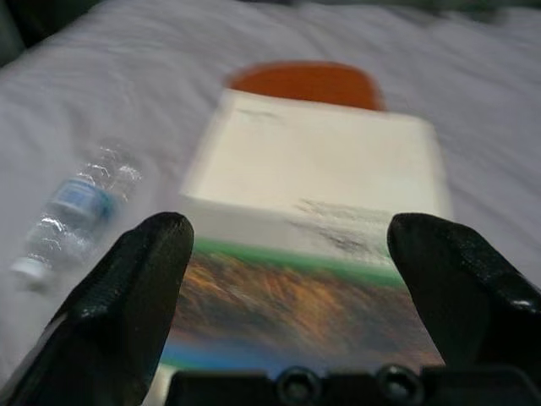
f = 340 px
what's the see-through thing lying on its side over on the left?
it's a plastic bottle.

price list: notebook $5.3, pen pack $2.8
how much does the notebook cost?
the notebook costs $5.3.

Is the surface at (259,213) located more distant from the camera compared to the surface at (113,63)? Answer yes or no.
No.

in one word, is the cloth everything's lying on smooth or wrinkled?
wrinkled

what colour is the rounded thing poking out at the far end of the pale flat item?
orange-brown

